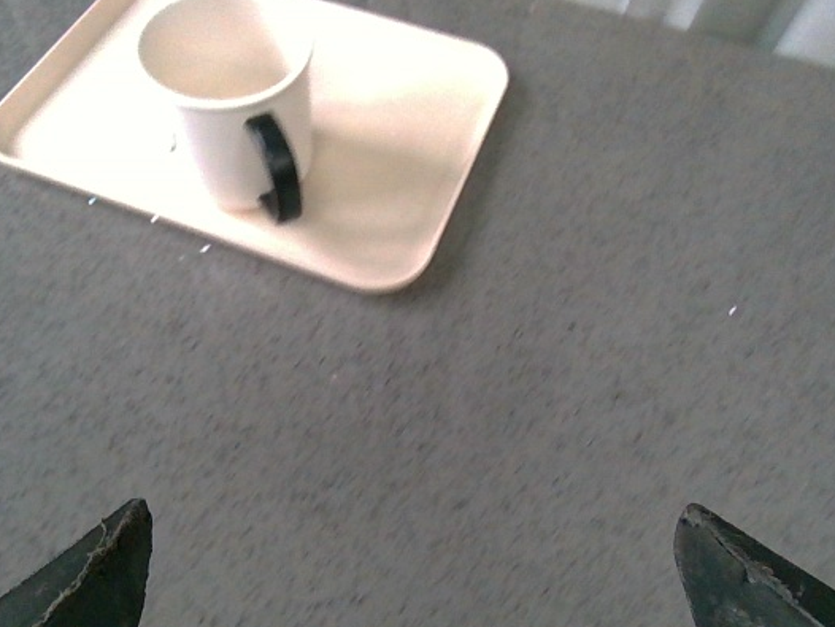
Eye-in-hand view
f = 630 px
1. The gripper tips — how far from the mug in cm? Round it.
35 cm.
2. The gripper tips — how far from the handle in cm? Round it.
27 cm.
